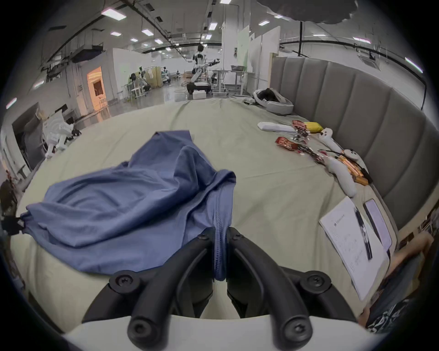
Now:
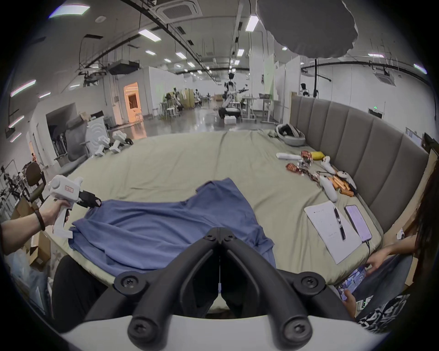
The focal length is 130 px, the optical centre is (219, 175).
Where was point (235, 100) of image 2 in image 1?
[205, 74]
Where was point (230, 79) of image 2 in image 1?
[200, 51]
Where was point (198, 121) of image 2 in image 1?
[166, 100]
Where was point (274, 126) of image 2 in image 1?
[249, 97]
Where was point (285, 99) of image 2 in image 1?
[260, 71]
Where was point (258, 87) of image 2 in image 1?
[231, 61]
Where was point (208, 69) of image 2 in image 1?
[178, 46]
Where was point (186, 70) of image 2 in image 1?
[153, 49]
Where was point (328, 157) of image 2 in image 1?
[329, 130]
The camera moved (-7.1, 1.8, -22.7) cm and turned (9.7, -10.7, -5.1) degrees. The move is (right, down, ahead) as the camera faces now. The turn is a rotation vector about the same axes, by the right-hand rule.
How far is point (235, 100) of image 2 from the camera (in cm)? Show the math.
In image 1: (205, 74)
Lens distortion: too large to triangulate
Depth by eye ≈ 401.7 cm
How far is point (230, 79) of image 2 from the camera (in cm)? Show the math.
In image 1: (200, 51)
Lens distortion: too large to triangulate
Depth by eye ≈ 330.7 cm
